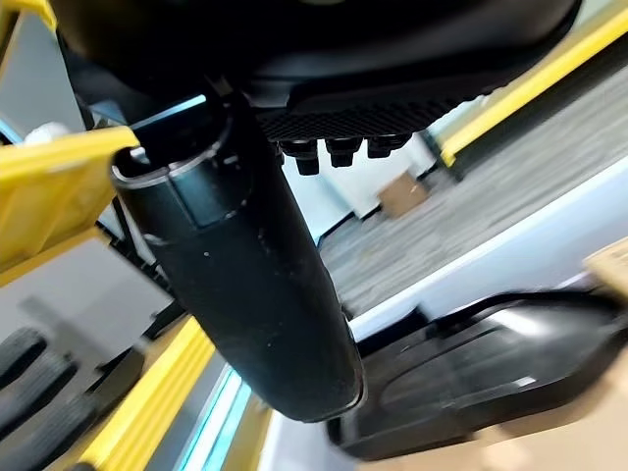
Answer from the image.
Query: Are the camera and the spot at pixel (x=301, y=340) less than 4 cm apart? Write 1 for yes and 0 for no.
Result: 0
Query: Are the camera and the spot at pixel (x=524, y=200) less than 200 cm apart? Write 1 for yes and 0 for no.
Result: 1
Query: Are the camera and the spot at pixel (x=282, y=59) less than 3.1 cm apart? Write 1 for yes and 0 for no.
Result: 0
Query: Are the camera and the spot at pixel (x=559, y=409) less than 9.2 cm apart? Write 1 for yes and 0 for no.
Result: 0
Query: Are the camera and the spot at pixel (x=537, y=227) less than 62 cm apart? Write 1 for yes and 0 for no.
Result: 1
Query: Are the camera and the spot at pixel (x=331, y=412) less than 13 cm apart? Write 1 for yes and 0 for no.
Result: 1
